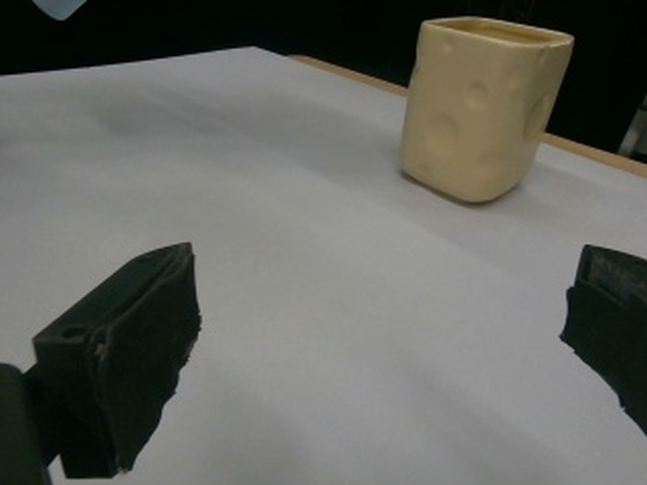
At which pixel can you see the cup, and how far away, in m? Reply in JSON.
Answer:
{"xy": [486, 108], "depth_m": 0.271}

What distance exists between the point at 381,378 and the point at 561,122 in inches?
63.11

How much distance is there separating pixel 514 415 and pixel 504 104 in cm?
18.4

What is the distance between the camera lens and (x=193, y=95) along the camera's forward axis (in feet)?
1.569

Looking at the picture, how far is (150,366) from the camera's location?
0.074 m

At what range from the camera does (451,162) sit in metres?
0.302

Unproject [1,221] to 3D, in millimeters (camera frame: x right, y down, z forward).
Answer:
(-193, -13, 268)

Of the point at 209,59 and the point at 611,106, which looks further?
the point at 611,106

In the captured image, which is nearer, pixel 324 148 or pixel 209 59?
pixel 324 148

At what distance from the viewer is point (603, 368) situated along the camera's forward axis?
8.2 centimetres

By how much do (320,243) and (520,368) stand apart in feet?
0.421

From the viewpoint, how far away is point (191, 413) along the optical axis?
17.0 centimetres

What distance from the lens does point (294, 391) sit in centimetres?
18.0

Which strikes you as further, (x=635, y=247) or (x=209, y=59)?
(x=209, y=59)

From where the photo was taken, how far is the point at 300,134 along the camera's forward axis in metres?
0.407

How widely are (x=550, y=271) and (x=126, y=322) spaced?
0.251m

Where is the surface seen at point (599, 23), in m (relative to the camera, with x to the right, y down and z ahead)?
(0.851, -0.676, 1.316)

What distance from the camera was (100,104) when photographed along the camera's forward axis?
440mm
